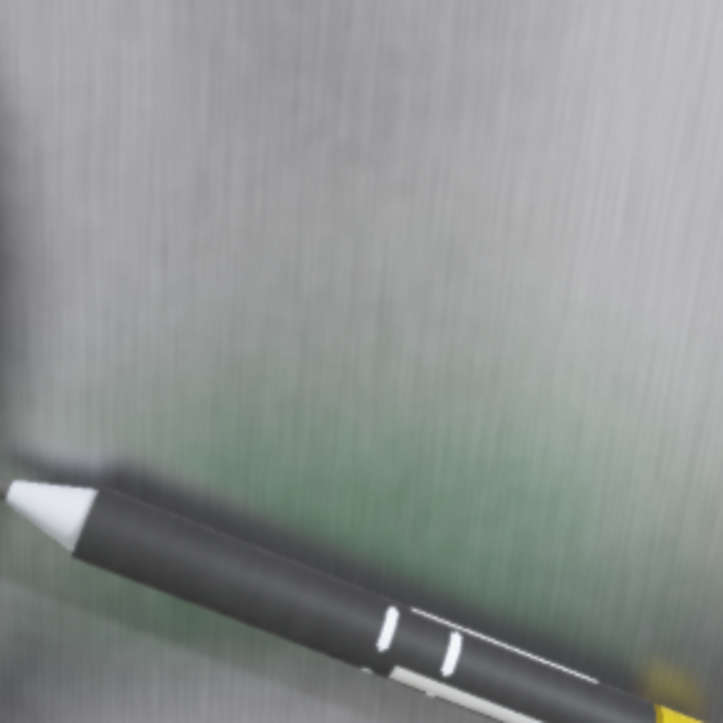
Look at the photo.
**Depth to the pen @ (367, 632), please. A rough figure will do.**
13cm.

**From this vantage point, how far off is the surface at (652, 367)? A rough figure will do.**
13cm.

**What depth does the camera see the surface at (640, 667) at? A rough figure will do.**
14cm.

**I want to know how far the surface at (439, 345) is from the camera. A rough figure will do.**
13cm.

**Depth of the surface at (229, 261) from the viewer? A rough figure will do.**
13cm.

**Distance of the surface at (419, 449) from the lens? A rough figure will do.**
13cm.

**Estimate depth: the surface at (318, 219). A rough figure will do.**
12cm.

**depth of the surface at (233, 318)
A rough figure will do.**
13cm.

